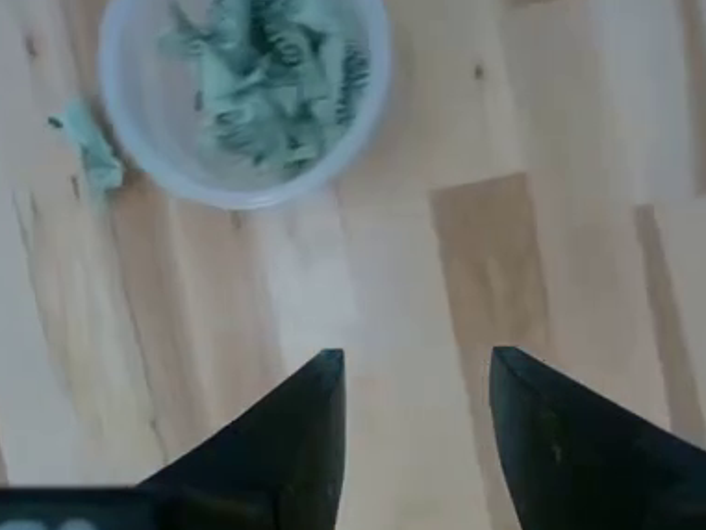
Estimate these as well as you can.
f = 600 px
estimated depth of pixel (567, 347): 28.0 cm.
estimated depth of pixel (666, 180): 26.7 cm.
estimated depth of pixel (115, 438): 32.6 cm.
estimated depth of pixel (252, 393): 31.0 cm.
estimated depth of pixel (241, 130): 24.5 cm.
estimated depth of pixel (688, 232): 26.7 cm.
